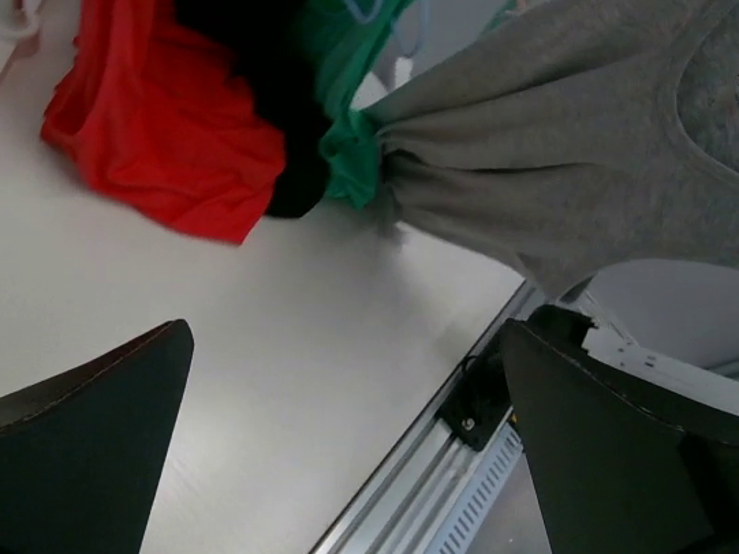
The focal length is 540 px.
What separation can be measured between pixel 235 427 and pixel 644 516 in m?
0.470

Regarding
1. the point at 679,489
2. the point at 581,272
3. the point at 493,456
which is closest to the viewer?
the point at 679,489

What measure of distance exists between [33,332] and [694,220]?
543 mm

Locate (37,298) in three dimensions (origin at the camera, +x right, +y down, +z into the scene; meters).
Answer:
(-0.295, 0.019, 0.463)

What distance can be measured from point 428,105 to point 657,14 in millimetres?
234

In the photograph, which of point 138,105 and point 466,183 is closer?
point 138,105

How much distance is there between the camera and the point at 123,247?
0.524 metres

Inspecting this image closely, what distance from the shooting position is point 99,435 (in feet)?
0.313

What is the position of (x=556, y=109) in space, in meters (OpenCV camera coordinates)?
(0.157, -0.141, 0.452)

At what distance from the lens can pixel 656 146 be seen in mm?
406

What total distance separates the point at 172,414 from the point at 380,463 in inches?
18.41

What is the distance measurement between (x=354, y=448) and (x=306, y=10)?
17.76 inches

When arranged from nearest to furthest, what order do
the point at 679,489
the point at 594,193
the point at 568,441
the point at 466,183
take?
the point at 679,489, the point at 568,441, the point at 594,193, the point at 466,183

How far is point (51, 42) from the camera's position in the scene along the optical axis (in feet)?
1.898

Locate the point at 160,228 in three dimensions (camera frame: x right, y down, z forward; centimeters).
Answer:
(-22.0, -5.1, 55.4)

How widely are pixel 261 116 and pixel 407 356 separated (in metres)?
0.329

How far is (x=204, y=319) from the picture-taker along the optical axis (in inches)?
21.13

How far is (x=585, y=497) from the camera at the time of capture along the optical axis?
3.92 inches

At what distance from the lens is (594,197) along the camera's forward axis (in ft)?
1.518

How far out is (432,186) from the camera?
61.5 cm

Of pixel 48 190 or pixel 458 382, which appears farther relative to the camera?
pixel 458 382

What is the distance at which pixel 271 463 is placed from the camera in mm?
509
